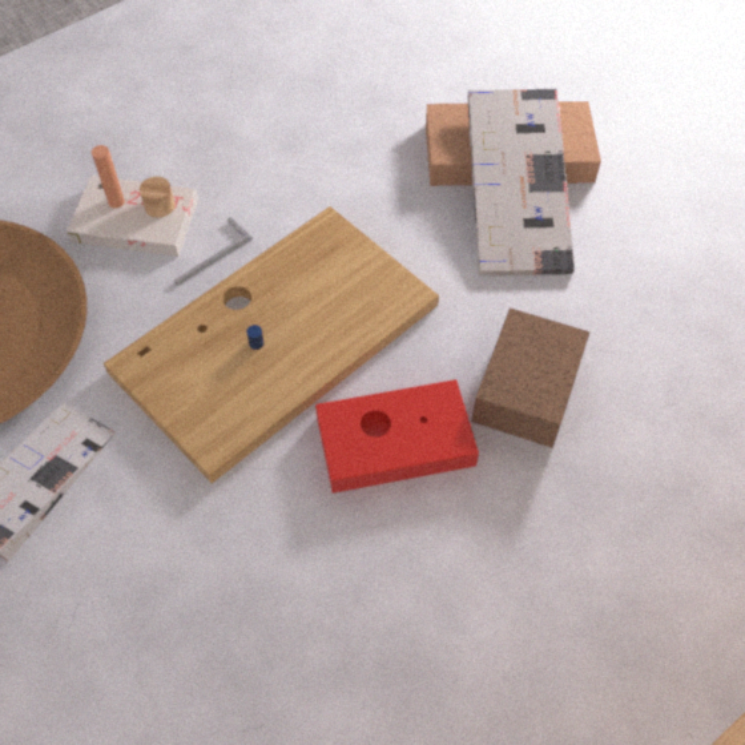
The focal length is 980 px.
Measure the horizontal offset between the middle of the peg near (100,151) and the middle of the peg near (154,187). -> About 0.033 m
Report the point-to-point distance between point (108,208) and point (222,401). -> About 0.195 m
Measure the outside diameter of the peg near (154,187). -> About 0.023 m
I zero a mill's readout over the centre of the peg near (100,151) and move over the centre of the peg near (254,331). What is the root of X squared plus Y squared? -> About 0.171 m
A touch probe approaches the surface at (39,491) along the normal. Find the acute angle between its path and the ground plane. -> About 81°
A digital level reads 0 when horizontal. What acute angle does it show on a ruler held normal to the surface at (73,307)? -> About 67°
